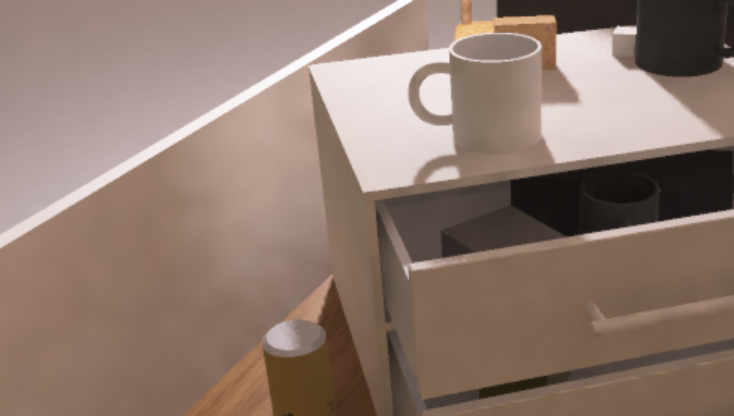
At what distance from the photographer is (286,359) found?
0.847 metres

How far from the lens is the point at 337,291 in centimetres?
118.0

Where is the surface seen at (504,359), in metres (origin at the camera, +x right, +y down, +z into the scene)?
(0.102, 0.114, 0.771)

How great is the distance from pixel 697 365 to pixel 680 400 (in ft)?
0.109

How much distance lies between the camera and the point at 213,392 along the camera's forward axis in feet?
3.385

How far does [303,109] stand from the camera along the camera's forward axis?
1.379 m

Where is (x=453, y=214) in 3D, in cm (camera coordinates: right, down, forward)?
(8.6, 0.7, 103.5)

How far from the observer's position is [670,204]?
0.921m

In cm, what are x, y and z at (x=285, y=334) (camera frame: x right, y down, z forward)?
(-6.7, 10.5, 86.9)

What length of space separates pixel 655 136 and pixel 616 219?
0.090 meters

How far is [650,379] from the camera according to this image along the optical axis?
0.795 metres

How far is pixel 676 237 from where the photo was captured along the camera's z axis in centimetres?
75.2

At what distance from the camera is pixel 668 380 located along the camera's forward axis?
0.799 m

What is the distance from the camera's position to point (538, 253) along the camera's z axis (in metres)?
0.736
